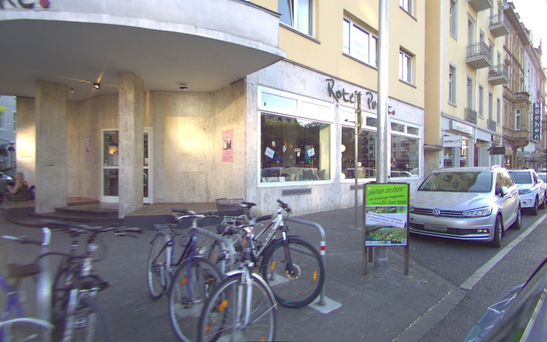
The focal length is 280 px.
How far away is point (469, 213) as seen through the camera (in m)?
5.45

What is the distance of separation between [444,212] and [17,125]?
12397 millimetres

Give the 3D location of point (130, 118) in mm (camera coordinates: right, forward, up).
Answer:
(-3293, 6664, 1123)

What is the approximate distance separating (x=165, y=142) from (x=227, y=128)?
1994mm

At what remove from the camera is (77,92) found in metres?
8.62

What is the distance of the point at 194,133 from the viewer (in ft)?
27.5

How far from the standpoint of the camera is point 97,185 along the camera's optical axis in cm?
888

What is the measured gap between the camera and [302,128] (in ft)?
62.9

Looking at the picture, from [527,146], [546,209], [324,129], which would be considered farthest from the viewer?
[527,146]

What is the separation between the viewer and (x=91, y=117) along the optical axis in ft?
29.9

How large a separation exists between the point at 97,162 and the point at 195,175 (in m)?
3.27

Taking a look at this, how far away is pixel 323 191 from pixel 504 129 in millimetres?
26756

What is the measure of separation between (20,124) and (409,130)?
16.4 m

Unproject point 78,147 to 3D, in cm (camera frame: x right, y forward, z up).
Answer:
(-662, 977, 68)

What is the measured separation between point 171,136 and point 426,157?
569 inches

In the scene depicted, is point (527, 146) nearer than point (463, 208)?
No

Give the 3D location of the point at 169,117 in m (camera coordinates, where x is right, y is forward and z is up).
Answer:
(-2.93, 8.28, 1.41)

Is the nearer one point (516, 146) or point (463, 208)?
point (463, 208)

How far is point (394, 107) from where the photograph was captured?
12.2 meters

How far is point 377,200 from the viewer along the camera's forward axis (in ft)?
13.1

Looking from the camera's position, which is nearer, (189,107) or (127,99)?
(127,99)

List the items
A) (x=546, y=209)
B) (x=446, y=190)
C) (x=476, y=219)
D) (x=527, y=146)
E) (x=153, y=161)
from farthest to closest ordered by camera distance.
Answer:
(x=527, y=146)
(x=546, y=209)
(x=153, y=161)
(x=446, y=190)
(x=476, y=219)

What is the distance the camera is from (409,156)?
14693 millimetres
